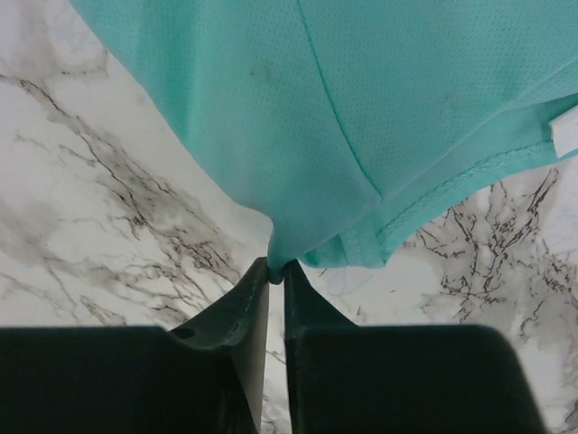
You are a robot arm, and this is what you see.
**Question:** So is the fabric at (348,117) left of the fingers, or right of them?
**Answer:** That's right.

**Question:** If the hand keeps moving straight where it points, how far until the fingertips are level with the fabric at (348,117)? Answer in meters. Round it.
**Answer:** About 0.03 meters along the axis.

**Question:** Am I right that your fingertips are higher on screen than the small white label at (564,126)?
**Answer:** No.

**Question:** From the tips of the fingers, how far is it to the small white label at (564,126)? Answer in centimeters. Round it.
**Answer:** That's about 12 centimeters.

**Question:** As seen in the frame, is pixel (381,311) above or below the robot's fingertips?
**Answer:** In the frame, pixel (381,311) is below the robot's fingertips.

